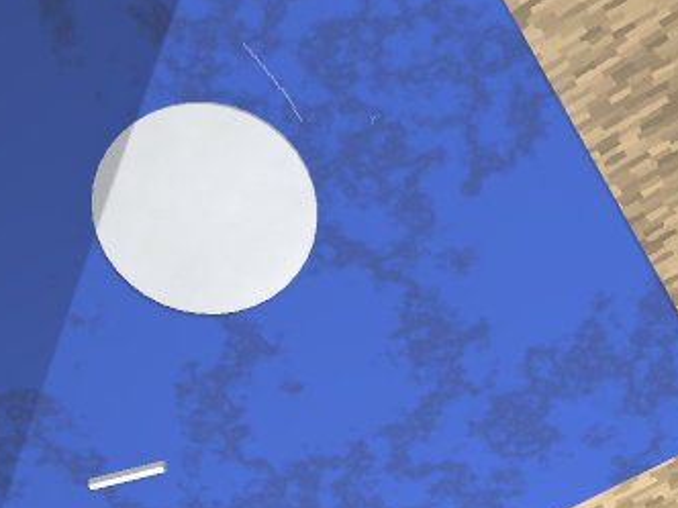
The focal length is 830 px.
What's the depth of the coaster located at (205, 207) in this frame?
357 millimetres.
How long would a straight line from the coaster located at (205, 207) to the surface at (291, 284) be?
52 millimetres.
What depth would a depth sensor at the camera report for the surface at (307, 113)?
344 millimetres.
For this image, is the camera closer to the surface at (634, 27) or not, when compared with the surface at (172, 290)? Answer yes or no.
No.
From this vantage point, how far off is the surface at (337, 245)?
368 millimetres.
